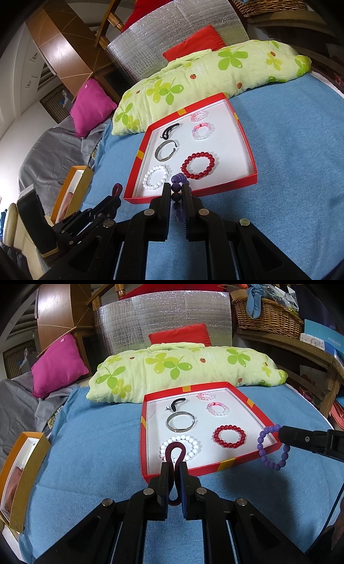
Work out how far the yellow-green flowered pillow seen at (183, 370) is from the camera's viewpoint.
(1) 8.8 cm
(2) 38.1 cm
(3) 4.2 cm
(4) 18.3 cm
2
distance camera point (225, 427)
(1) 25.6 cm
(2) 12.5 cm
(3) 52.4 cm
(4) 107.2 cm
1
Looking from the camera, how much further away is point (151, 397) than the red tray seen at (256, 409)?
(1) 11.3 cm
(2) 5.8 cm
1
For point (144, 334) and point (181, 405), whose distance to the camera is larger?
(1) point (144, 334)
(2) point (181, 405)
1
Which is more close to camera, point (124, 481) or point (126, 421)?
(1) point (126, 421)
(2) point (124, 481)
2
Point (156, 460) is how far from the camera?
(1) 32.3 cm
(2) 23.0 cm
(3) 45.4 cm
2
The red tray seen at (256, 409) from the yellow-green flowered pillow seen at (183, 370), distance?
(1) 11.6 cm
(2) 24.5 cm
2
